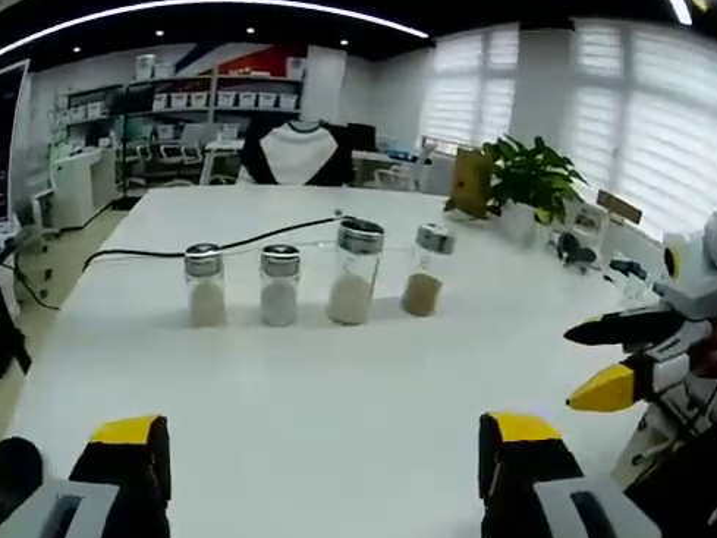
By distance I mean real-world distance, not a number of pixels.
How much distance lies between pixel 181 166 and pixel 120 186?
88.9cm

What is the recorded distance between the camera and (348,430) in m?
0.242

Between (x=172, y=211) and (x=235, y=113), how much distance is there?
14.055ft

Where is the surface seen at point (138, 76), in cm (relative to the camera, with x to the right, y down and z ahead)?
(-320.6, -301.8, 309.8)

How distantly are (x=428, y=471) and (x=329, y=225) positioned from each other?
0.608 m

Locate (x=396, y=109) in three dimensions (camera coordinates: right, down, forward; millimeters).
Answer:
(652, -2531, 4416)

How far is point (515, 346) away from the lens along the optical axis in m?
0.398

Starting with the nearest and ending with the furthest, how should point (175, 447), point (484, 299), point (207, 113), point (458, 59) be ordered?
point (175, 447) < point (484, 299) < point (458, 59) < point (207, 113)

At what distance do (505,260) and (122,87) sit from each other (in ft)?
17.531

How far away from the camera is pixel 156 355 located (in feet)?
0.877

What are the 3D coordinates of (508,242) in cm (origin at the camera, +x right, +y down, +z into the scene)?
(48.4, -8.9, 91.3)

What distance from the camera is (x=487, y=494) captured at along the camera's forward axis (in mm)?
69

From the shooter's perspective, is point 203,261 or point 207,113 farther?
point 207,113

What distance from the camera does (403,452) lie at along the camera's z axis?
22.9 centimetres

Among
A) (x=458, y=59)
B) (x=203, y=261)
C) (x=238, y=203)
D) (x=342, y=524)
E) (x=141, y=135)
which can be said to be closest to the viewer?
(x=342, y=524)

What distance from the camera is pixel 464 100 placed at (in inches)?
124.19

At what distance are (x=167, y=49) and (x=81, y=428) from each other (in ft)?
18.012

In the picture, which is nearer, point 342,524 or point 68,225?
point 342,524

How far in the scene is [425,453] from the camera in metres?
0.229

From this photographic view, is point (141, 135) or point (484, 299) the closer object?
point (484, 299)

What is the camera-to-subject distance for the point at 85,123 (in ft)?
9.910

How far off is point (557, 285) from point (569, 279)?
0.391ft

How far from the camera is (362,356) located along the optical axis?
33.6 centimetres
